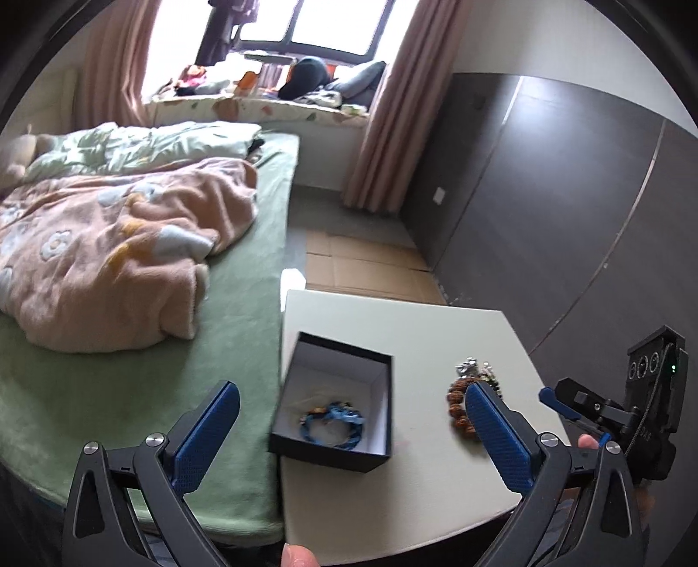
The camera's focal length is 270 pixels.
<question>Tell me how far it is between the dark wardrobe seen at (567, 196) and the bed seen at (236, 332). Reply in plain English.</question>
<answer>Roughly 97.5cm in a straight line.</answer>
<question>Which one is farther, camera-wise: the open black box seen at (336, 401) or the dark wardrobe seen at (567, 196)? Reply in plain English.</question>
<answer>The dark wardrobe is further.</answer>
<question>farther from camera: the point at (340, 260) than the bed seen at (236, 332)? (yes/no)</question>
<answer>Yes.</answer>
